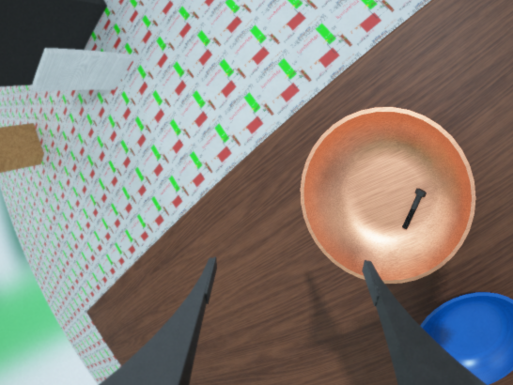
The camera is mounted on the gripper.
The fingertips will meet the bowl at (x=482, y=332) after a gripper-frame move of eighteen centimetres to the right, twelve centimetres down and four centimetres forward.
The side of the gripper that the spot at (x=299, y=253) is on is the right.
To line up with the bowl at (x=380, y=193), the gripper must shift right.
